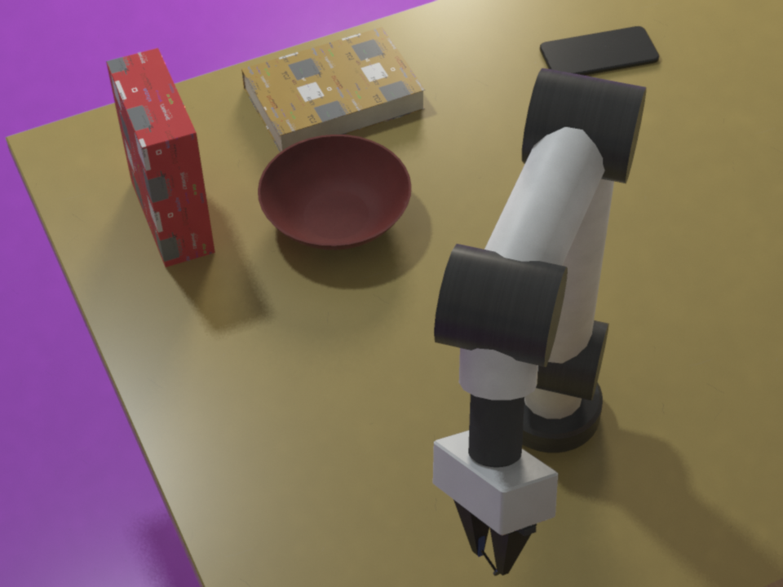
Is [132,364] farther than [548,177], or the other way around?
[132,364]

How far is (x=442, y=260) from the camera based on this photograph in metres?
1.770

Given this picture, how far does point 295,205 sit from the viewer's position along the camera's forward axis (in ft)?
5.976

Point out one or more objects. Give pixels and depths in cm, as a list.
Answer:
- book (333, 88): 191.7 cm
- phone (600, 51): 199.7 cm

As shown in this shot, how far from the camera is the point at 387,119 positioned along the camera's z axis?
75.84 inches

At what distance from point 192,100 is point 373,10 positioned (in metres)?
1.202

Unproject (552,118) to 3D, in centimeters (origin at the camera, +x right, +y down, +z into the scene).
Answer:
(13.5, -14.7, 123.5)

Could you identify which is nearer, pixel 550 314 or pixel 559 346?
pixel 550 314

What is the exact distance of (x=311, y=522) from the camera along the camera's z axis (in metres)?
1.539

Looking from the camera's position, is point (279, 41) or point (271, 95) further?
point (279, 41)

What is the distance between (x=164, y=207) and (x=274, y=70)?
33.4cm

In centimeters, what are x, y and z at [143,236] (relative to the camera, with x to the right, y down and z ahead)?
(-30.3, -7.0, 180.1)

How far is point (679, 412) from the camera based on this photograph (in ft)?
5.328

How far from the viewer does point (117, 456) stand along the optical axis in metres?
2.377

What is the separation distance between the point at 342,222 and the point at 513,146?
10.07 inches

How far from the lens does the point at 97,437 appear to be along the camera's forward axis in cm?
240.1

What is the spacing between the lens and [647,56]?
198.9 cm

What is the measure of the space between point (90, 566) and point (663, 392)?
102.4 cm
